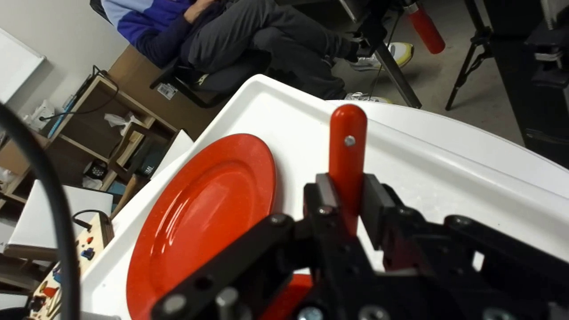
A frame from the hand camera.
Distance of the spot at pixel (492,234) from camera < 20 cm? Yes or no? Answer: yes
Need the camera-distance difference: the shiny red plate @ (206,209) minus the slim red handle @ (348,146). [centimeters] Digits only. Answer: 28.2
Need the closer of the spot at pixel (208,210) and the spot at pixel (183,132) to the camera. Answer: spot at pixel (208,210)
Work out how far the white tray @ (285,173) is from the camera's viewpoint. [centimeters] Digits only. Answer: 37.9
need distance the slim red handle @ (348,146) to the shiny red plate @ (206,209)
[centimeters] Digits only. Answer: 31.9
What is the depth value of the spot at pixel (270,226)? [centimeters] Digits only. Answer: 11.6
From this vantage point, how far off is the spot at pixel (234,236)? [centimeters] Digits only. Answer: 36.7
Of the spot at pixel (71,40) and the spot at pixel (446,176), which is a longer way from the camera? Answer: spot at pixel (71,40)
